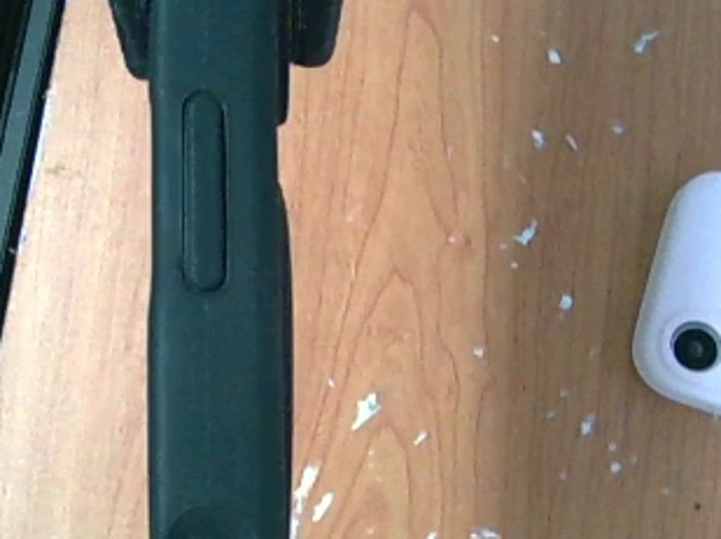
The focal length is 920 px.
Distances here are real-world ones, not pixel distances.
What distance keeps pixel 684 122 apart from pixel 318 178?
126 mm

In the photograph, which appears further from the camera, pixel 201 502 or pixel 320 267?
pixel 320 267

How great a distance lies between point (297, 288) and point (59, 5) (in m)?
0.14

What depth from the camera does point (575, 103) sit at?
0.33 metres

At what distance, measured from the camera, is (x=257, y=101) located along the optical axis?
8.2 cm

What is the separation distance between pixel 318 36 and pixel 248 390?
45 mm

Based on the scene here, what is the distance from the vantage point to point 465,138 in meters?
0.32

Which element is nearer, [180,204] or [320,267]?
[180,204]

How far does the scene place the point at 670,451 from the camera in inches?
12.18

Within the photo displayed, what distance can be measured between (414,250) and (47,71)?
0.477 ft

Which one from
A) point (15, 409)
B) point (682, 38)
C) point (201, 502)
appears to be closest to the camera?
point (201, 502)

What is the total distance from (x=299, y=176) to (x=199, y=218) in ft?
0.78

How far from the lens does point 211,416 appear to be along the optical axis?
0.250 ft

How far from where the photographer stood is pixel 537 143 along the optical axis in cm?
32.5

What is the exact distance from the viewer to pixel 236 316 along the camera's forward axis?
0.255ft

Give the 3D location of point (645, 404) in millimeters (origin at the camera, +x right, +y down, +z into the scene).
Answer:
(91, 44, 312)

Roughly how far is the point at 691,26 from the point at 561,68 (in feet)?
0.16

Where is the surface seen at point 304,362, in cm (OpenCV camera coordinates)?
(-1.9, 3.1, 30.4)

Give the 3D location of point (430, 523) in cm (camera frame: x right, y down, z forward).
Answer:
(2.2, 8.2, 29.8)

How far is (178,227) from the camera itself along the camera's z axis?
0.260 feet

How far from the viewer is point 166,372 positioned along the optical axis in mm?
77

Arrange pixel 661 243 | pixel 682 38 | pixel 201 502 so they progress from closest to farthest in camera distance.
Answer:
pixel 201 502, pixel 661 243, pixel 682 38

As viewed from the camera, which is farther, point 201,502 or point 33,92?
point 33,92
